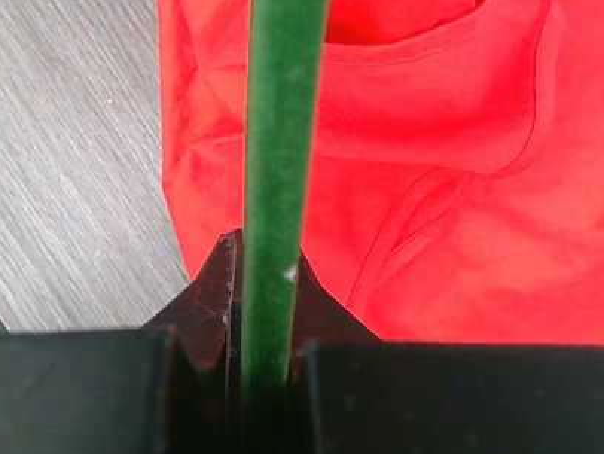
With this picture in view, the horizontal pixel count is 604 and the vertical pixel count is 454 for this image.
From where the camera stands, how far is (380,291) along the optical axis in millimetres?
286

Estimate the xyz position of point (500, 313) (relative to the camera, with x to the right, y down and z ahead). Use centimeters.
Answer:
(9.9, 4.3, 30.0)

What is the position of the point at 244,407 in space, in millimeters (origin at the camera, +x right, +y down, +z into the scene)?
(-7, 23, 76)

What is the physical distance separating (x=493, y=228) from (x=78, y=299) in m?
0.212

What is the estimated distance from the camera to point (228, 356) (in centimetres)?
8.6

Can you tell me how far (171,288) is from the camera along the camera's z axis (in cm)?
29.5

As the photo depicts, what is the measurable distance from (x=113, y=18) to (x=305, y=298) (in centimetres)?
23.3

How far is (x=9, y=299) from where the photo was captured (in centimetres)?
29.2

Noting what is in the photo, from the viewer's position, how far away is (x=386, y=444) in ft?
0.117

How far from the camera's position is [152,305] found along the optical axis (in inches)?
11.65

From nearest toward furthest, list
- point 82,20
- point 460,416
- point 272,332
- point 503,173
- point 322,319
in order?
point 460,416, point 272,332, point 322,319, point 503,173, point 82,20

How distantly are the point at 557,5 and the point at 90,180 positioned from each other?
243 millimetres

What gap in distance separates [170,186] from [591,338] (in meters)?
0.220

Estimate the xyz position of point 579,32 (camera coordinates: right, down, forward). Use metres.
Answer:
(0.138, -0.097, 0.288)

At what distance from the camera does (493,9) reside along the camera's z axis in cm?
22.9

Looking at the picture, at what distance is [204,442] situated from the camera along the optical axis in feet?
0.208

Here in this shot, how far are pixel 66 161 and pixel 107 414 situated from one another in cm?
27.5

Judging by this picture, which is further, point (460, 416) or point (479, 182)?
point (479, 182)

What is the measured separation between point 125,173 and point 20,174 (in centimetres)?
5.4

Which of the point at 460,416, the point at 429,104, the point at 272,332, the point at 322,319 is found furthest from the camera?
the point at 429,104

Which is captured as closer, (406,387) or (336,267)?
(406,387)

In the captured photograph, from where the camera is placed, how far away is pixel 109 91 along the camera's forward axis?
11.17 inches

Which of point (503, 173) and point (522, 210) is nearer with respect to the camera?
point (503, 173)
